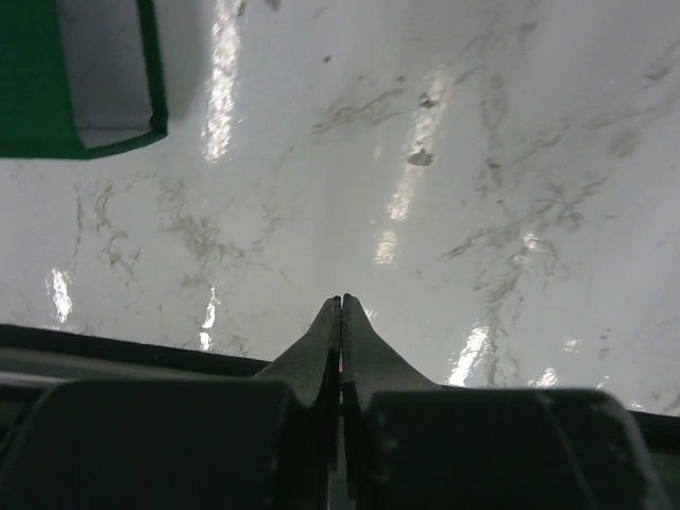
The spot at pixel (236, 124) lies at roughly 0.176 meters from the camera.
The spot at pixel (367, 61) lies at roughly 0.165 meters from the camera.
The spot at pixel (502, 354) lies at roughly 0.256 meters from the camera.
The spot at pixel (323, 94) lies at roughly 0.171 meters from the camera.
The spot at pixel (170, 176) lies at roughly 0.186 meters from the camera.
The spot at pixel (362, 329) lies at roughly 0.109 meters from the camera.
